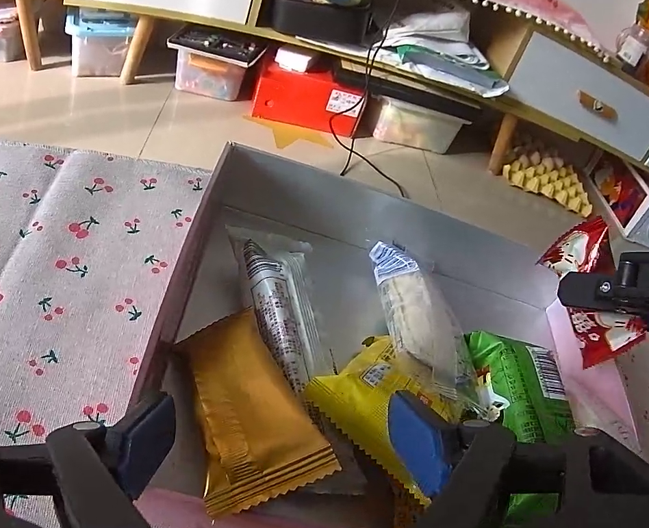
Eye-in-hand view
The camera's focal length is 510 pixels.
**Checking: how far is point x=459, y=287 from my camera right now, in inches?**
12.9 in

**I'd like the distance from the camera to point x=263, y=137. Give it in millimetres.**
987 mm

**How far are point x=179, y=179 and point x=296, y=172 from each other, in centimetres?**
8.0 cm

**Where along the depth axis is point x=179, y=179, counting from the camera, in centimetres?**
31.1 cm

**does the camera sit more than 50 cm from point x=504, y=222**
yes

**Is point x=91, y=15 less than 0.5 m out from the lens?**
no

